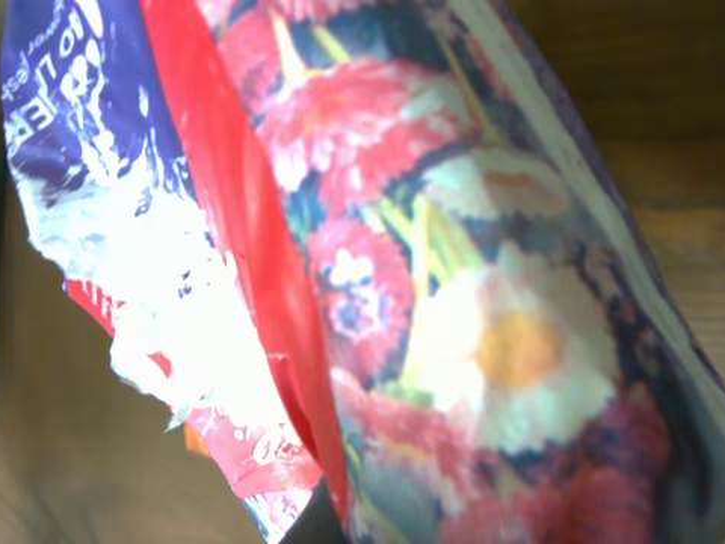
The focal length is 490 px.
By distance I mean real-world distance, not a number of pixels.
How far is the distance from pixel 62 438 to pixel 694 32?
0.501 meters

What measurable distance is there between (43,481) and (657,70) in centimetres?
53.4

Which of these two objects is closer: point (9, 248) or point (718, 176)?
point (718, 176)

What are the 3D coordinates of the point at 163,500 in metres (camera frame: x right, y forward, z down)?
(-0.134, 0.342, 0.156)

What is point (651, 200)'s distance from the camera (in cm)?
17.5

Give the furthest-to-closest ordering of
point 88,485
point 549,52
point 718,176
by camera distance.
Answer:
point 88,485
point 549,52
point 718,176

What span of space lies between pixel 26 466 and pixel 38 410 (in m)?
0.056

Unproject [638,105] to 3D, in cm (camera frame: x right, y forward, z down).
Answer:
(10.5, 17.8, -6.3)

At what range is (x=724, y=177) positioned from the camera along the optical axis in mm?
161

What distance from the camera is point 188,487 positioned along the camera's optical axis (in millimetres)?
327

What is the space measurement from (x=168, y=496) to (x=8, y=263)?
30.3 cm

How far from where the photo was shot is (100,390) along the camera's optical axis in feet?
1.282

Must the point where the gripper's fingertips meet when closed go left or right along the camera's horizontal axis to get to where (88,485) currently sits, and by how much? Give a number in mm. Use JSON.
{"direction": "left", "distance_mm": 221}

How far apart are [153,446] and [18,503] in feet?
0.727

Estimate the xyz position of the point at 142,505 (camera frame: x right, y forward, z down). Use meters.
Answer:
(-0.154, 0.355, 0.165)

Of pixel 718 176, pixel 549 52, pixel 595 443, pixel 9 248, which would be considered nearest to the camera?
pixel 595 443

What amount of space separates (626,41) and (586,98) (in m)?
0.025

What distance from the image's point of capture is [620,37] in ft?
0.597

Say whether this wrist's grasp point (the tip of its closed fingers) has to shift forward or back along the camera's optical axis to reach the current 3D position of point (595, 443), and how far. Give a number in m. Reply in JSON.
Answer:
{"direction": "back", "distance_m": 0.043}

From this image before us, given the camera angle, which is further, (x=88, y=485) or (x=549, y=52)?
(x=88, y=485)

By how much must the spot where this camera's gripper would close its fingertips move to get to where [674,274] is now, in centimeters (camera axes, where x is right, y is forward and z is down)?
(10.7, 7.5, -3.4)

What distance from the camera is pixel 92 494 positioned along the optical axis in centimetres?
39.4

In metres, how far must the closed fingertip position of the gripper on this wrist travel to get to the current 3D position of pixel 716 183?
0.151

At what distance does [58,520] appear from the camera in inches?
16.68

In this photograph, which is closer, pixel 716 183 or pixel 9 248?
pixel 716 183

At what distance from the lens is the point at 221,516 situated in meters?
0.308

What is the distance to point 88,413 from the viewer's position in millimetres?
400
